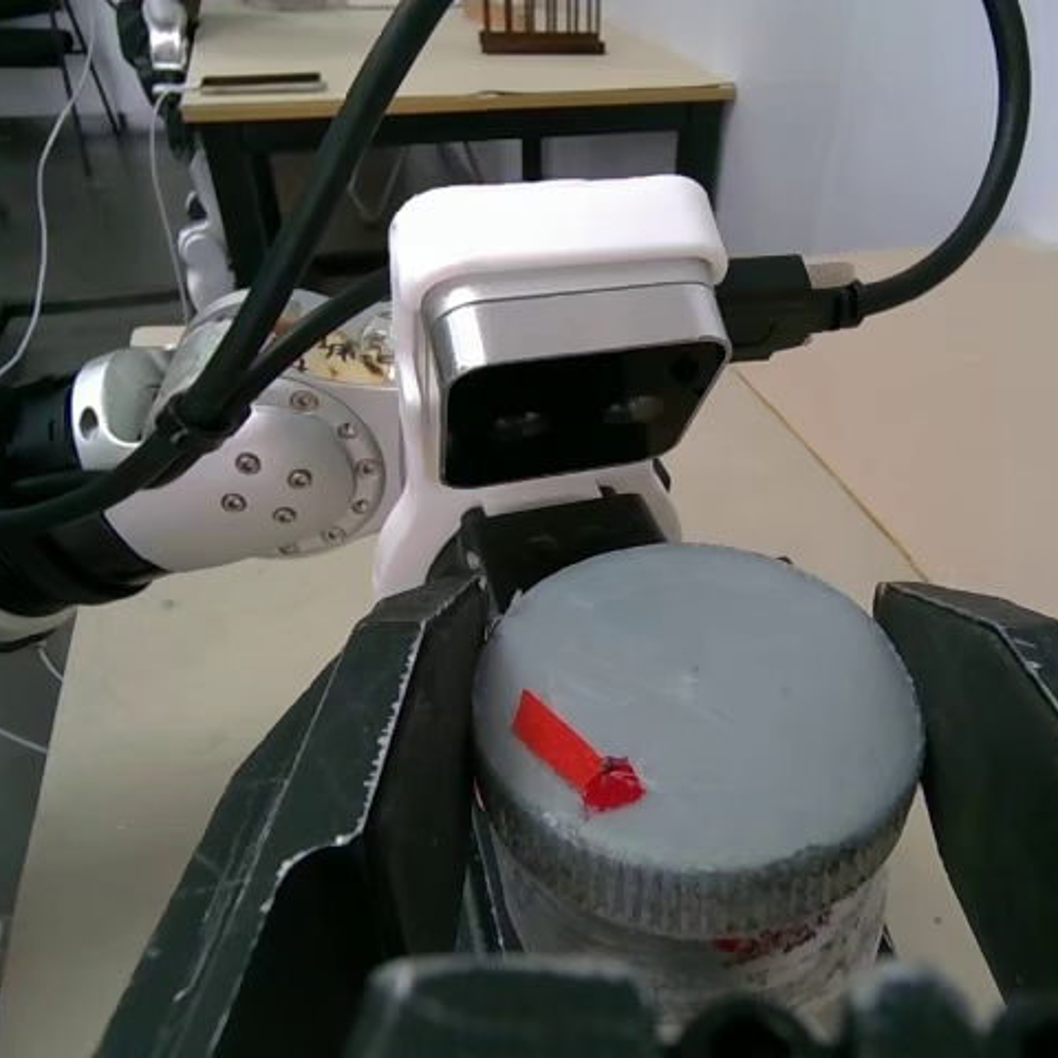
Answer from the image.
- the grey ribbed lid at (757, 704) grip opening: 0.043 m
